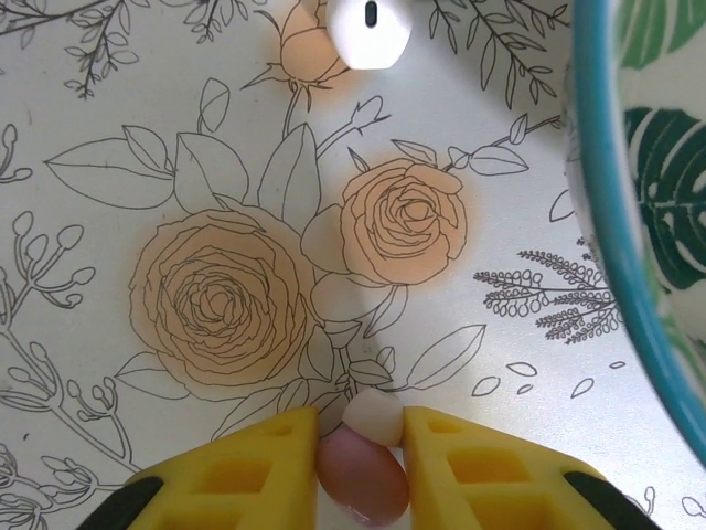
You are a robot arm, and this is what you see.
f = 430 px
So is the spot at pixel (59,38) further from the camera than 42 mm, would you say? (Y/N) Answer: Y
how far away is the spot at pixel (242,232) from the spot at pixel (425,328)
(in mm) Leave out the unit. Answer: 43
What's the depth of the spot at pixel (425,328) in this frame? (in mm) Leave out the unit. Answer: 91
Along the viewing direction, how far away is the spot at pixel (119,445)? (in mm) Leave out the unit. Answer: 94
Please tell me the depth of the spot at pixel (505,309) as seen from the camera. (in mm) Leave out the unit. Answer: 91
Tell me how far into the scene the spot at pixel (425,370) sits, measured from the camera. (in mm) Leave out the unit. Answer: 93
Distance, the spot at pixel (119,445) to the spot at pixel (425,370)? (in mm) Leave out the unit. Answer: 69
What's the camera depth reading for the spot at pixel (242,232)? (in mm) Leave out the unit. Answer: 88
